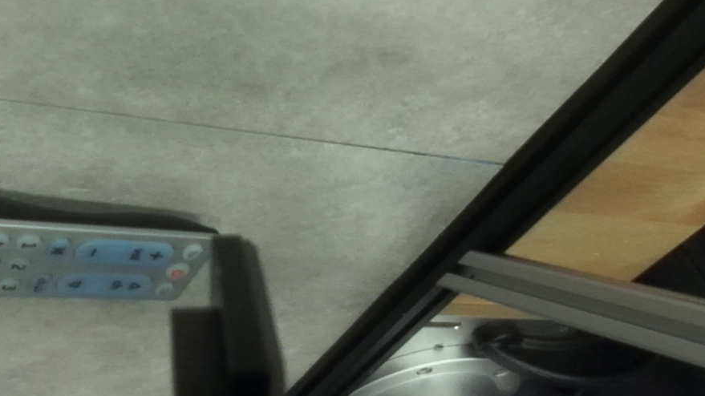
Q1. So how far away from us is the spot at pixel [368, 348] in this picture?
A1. Depth: 18.7in.

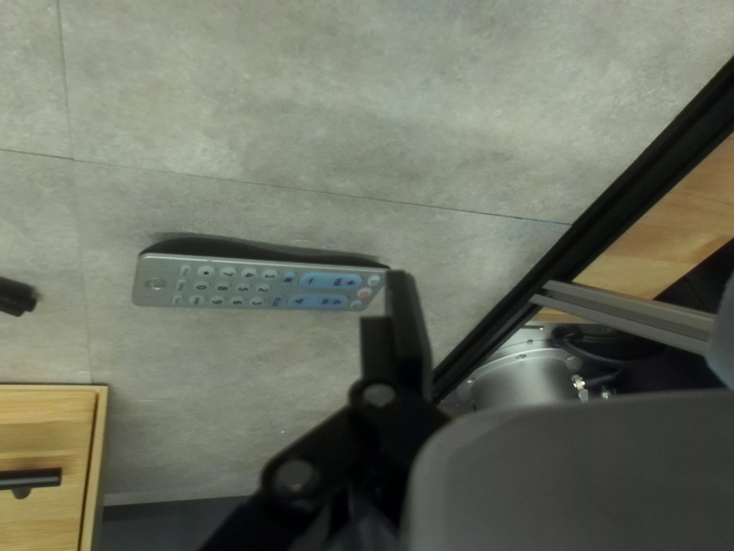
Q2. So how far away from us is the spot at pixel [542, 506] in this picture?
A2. Depth: 2.8in.

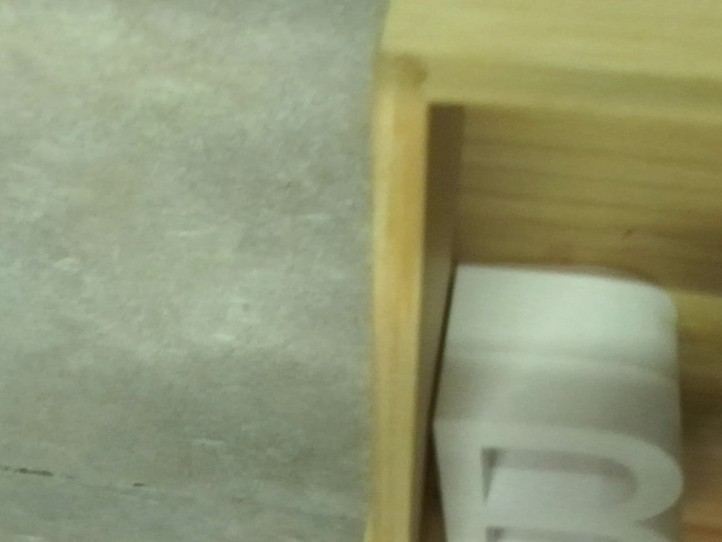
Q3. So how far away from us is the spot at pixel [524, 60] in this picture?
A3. Depth: 4.1in.

